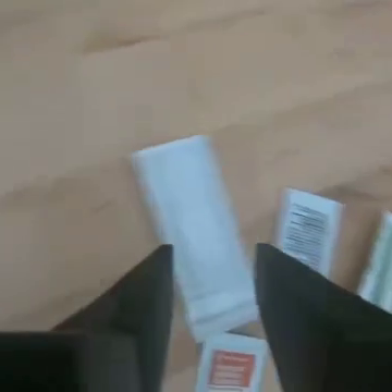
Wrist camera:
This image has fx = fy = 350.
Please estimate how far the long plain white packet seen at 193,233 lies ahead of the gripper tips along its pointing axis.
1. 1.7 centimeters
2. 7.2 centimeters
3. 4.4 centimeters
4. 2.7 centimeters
3. 4.4 centimeters
